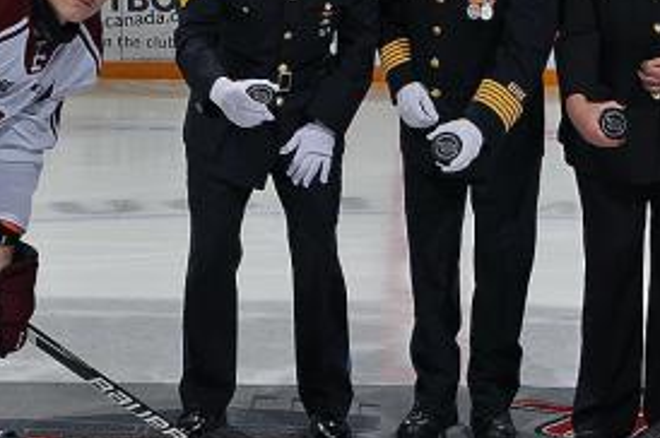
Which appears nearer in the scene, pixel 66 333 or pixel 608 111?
pixel 608 111

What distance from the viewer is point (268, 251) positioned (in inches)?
241

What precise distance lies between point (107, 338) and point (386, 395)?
3.08ft

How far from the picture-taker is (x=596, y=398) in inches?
154

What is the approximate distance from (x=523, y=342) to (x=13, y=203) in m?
1.88

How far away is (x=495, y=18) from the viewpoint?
387cm

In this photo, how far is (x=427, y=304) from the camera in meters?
3.99

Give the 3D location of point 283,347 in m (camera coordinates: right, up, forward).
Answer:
(-0.13, -0.35, 4.83)

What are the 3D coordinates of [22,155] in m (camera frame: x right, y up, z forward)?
(-0.58, 0.12, 3.45)

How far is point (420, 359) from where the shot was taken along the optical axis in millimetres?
4007

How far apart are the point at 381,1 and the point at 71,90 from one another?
0.86m

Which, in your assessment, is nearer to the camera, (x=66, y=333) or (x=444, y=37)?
(x=444, y=37)

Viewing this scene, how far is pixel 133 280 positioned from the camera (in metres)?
5.66

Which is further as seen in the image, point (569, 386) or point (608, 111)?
point (569, 386)

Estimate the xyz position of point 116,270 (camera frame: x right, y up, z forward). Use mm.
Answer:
(-682, -166, 5793)

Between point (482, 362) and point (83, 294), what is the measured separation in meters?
1.82

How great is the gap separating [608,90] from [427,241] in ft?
1.72

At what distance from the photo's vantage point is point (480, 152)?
149 inches

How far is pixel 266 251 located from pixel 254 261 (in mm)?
156

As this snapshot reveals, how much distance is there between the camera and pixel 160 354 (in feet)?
15.6

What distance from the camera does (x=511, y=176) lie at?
3936 millimetres
